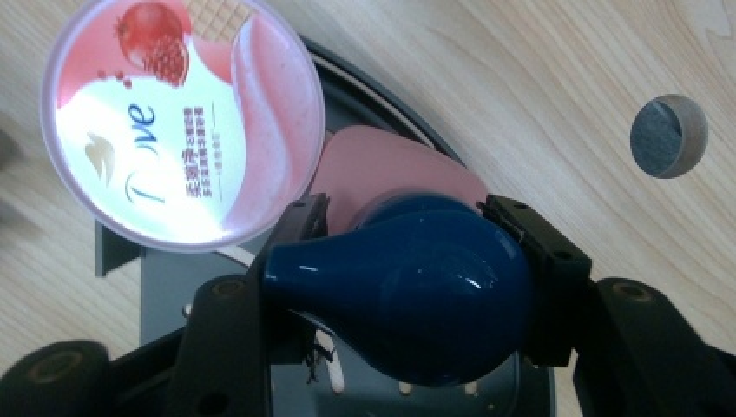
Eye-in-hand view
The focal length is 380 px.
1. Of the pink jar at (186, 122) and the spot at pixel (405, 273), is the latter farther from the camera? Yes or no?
no
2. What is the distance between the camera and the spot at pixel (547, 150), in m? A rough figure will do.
0.22 meters
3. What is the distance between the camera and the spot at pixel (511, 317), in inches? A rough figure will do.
3 inches
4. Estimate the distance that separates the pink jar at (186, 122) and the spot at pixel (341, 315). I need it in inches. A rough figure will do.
4 inches
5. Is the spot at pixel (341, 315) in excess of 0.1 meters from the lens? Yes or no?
no
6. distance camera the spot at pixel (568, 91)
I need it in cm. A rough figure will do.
22 centimeters
